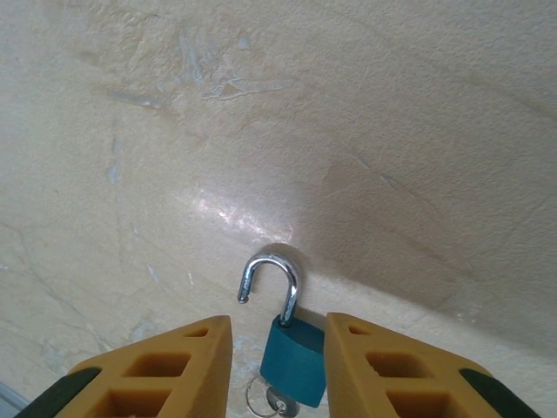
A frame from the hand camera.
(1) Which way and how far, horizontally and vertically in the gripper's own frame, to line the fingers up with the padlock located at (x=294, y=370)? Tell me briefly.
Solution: Move 5 millimeters to the right and 29 millimeters down.
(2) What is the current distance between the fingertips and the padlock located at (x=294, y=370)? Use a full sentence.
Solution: The gap from the gripper tips to the padlock located at (x=294, y=370) is around 31 millimeters.
